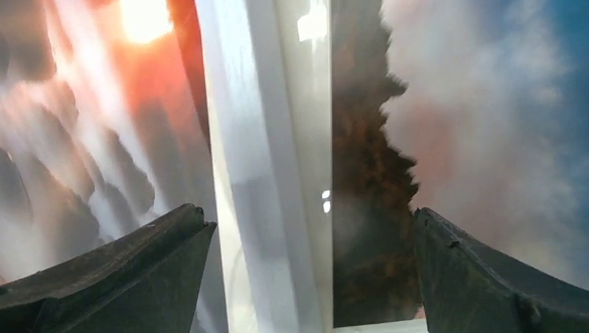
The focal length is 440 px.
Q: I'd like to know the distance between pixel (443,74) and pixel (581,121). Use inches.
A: 1.9 in
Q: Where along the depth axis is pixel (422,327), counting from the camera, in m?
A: 0.180 m
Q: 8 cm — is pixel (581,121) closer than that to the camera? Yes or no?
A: no
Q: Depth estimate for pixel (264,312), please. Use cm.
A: 18.0 cm
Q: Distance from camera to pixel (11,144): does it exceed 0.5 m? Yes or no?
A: no
